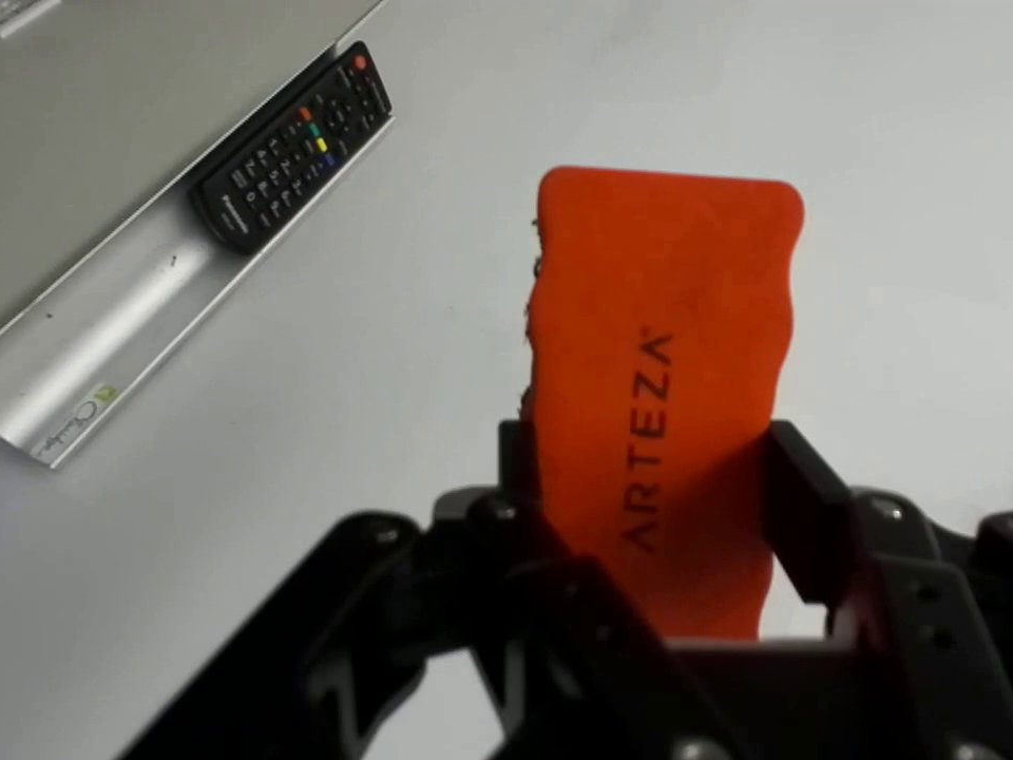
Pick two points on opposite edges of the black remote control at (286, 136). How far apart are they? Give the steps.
Actual span ≈ 5.6 cm
Edges: (265, 113), (327, 180)
Apparent span = √((327 - 265)² + (180 - 113)²) = 91 px
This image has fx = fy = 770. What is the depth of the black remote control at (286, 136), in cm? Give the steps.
Depth = focal length · actual span / apparent span = 770 · 5.6 / 91 = 47.4 cm
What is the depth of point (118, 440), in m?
0.41
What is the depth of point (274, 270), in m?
0.48
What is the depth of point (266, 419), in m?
0.42
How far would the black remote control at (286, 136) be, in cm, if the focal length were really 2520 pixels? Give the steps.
Depth = focal length · actual span / apparent span = 2520 · 5.6 / 91 = 155.1 cm
